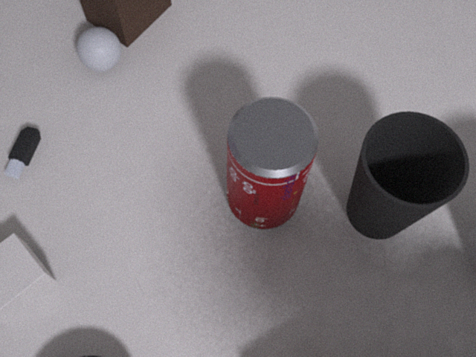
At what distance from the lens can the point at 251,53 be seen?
559mm

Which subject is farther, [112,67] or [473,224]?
[112,67]

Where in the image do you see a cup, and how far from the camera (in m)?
(406, 172), 0.466 m

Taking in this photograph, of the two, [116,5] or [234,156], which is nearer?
[234,156]

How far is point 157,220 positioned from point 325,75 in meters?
0.226

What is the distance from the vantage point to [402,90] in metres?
0.545

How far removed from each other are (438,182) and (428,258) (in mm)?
83

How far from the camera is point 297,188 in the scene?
0.410 meters

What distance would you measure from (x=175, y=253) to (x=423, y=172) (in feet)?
0.727

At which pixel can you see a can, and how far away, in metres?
[268, 161], 0.375 metres

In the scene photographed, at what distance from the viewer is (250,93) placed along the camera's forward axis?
540 mm

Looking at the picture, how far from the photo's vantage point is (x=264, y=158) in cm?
37.6

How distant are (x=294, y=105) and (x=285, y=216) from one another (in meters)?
0.108

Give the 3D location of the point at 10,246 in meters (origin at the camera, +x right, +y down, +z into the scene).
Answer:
(-0.186, 0.056, 0.440)

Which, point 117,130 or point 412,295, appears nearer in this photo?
point 412,295

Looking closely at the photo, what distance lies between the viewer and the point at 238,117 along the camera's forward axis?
0.388m

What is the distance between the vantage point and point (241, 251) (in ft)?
1.555

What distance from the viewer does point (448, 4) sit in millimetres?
591

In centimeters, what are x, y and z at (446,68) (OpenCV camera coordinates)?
(21.6, -11.4, 55.7)
